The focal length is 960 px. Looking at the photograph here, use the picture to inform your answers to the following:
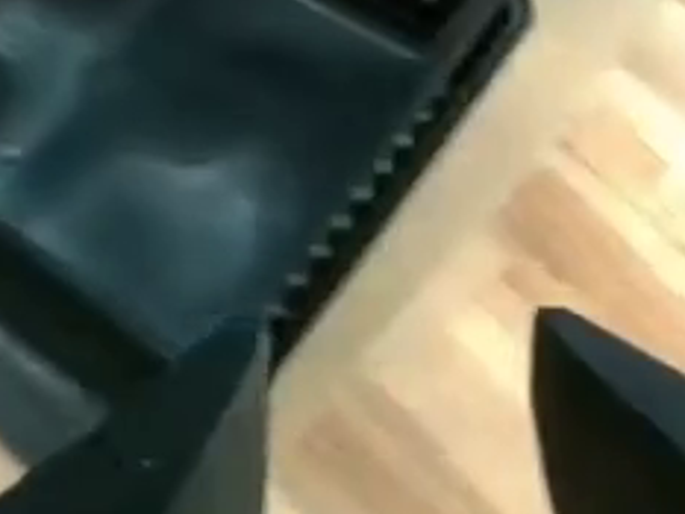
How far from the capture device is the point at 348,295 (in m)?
0.222

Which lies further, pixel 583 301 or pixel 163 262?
pixel 583 301

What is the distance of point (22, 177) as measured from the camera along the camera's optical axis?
0.746 ft

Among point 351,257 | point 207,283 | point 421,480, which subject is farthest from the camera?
point 421,480

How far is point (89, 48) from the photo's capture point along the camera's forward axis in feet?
0.774

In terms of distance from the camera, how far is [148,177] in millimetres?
229

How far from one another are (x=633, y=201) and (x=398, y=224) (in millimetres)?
199

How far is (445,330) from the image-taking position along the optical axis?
376 mm

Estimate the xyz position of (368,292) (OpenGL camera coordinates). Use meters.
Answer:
(0.006, -0.008, -0.223)

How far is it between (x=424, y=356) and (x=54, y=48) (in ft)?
0.637

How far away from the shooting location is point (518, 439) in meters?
0.368

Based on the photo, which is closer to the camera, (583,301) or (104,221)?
(104,221)

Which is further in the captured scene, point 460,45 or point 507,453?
point 507,453

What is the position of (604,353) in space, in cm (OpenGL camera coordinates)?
(2.5, -0.9, -9.3)

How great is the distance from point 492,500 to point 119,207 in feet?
0.657

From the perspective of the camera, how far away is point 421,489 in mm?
361

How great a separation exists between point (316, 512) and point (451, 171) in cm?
17.2

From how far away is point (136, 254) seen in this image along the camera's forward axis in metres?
0.224

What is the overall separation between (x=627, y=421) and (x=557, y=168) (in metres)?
0.324

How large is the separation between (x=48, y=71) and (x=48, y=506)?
18.9cm

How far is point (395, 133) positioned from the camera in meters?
0.187

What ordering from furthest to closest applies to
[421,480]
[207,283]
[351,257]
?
1. [421,480]
2. [207,283]
3. [351,257]

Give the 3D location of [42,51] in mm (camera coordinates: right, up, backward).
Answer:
(-75, 52, -235)
